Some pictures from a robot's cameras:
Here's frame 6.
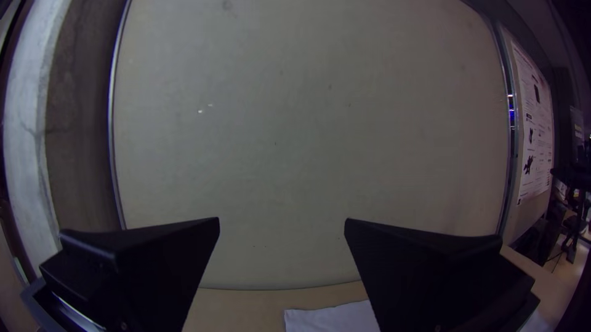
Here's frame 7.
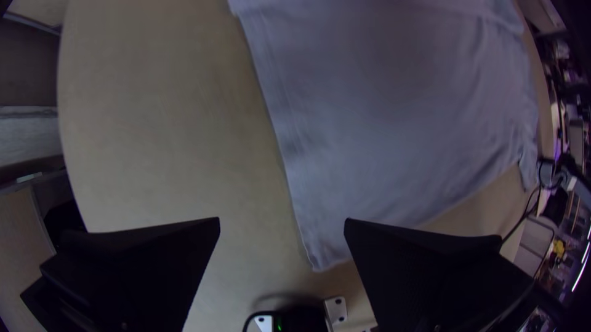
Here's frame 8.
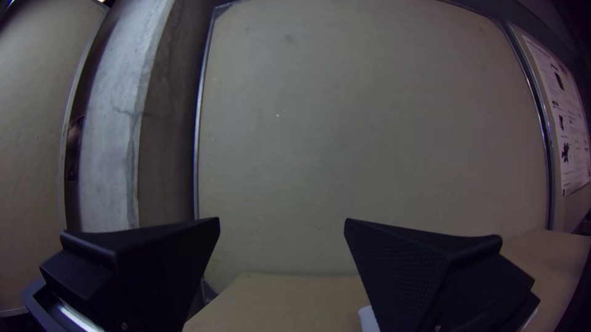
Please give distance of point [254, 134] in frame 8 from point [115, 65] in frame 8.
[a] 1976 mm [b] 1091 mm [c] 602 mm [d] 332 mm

[c]

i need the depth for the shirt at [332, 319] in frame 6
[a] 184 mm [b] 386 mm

[b]

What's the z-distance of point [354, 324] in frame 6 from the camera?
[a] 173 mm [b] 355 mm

[b]

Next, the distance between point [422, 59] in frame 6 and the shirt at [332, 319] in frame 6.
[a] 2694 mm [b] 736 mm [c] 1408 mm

[b]

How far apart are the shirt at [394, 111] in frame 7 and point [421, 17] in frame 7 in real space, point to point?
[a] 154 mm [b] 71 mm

[a]

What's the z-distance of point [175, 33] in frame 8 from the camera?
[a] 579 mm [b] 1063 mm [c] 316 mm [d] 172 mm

[a]

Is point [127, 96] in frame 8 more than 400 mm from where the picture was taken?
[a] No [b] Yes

[b]

